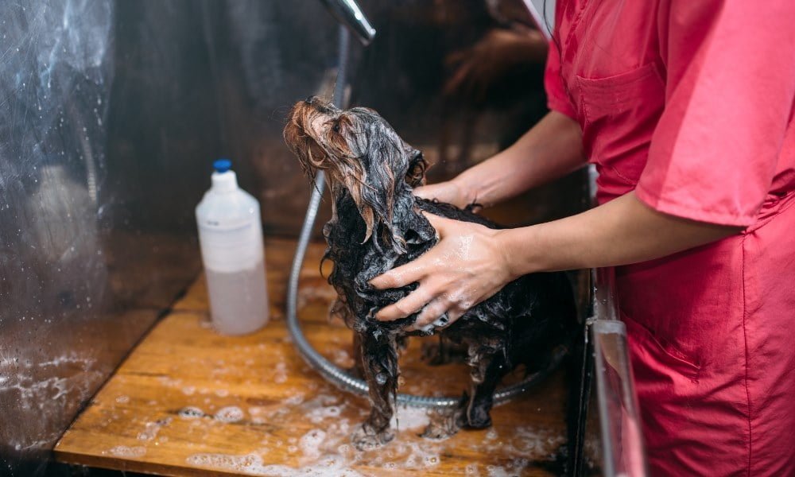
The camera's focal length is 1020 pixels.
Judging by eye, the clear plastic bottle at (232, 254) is 140.8 cm from the camera.
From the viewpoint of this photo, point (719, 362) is 98.6 cm away.
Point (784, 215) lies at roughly 96.2 cm from the camera.
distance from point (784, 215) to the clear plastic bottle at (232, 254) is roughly 74.4 cm
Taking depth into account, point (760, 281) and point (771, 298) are 2.5 cm apart.
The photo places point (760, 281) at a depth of 96.1 cm.
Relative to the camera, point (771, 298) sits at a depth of 97.1 cm.
